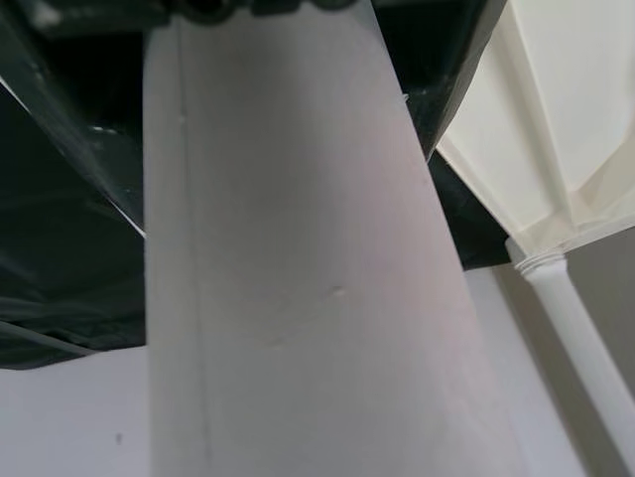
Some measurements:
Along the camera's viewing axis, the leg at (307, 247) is 5.1 cm out.
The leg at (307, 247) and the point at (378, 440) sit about 2.4 cm from each other.
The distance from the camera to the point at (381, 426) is 4.5 cm.
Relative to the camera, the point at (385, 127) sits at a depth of 5.4 cm.
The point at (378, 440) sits 4.4 cm from the camera.
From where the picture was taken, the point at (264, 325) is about 4.8 cm away.
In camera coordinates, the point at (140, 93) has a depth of 6.2 cm.
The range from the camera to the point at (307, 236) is 5.2 cm.
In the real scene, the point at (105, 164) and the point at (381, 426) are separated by 5.4 cm, point to point.
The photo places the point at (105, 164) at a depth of 6.2 cm.
